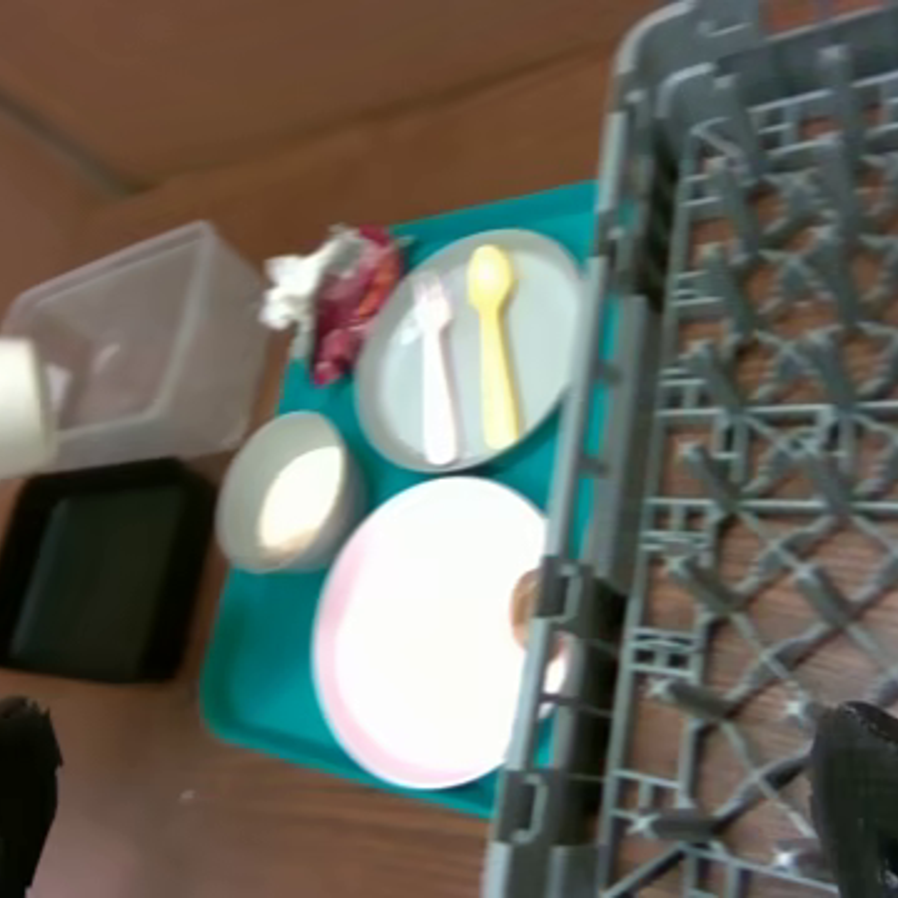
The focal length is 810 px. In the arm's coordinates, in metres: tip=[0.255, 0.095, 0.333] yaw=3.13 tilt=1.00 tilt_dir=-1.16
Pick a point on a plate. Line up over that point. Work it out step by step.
Plate: at (420, 652)
Spot straight below the gripper: (848, 811)
Offset right in the image ≈ -0.232 m
Offset up in the image ≈ 0.095 m
Image right, in the arm's axes = (cos(yaw), sin(yaw)) = (cos(3.13), sin(3.13)) = (-1.000, 0.012)
Image up, in the arm's axes = (-sin(yaw), cos(yaw)) = (-0.012, -1.000)
Move = offset right × image right + offset up × image up = -0.232 × (-1.000, 0.012) + 0.095 × (-0.012, -1.000) = (0.231, -0.098) m
Goal = tip + move = (0.255, 0.095) + (0.231, -0.098) = (0.486, -0.003) m
Length of the move = √(0.231² + (-0.098)²) = 0.251 m
Lined up already (within 0.02 m)? 0.251 ≥ 0.02, so no
